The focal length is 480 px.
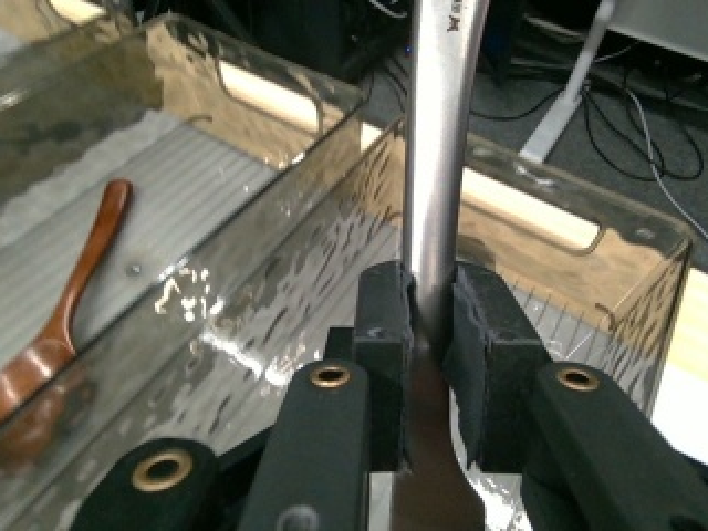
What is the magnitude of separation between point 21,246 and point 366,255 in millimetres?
204

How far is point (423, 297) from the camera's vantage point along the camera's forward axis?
0.09m

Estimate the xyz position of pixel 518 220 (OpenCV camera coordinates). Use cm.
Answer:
(9.1, -2.5, 26.1)

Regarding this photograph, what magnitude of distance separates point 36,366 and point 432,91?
22.7 centimetres

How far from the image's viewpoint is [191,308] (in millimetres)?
214

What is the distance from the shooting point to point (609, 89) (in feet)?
5.04

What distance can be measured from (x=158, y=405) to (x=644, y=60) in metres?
1.89

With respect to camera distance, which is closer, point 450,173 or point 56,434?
point 450,173

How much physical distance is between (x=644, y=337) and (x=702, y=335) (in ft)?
0.39

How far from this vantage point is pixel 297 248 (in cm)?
21.8

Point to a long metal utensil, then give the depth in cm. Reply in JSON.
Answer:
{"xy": [441, 133], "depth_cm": 8.6}

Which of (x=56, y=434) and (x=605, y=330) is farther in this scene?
(x=605, y=330)

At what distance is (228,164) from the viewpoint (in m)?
0.34

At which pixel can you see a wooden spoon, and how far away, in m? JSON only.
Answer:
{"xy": [51, 332], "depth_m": 0.244}

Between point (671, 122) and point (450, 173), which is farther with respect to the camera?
point (671, 122)

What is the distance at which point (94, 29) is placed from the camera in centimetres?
30.5

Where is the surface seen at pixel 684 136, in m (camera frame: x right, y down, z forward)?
(1.009, -0.395, 1.408)

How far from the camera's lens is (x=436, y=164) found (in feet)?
0.29

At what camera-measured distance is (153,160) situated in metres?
0.34
